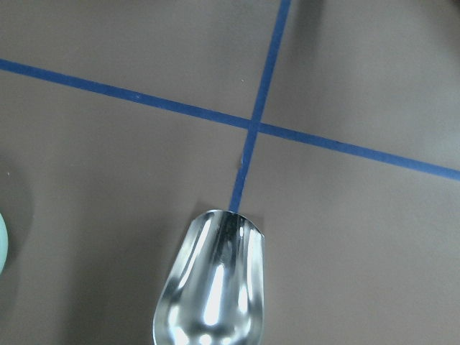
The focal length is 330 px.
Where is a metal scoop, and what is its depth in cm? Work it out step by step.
Position in the image: (211, 300)
Edges: (168, 277), (262, 277)
Apparent size = 262 - 168 = 94 px
Real size ≈ 8.8 cm
Distance = focal length × real size / apparent size = 330 × 8.8 / 94 = 30.9 cm
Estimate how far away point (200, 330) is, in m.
0.30
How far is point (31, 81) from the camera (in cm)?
31.8
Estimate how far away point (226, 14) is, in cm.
32.9
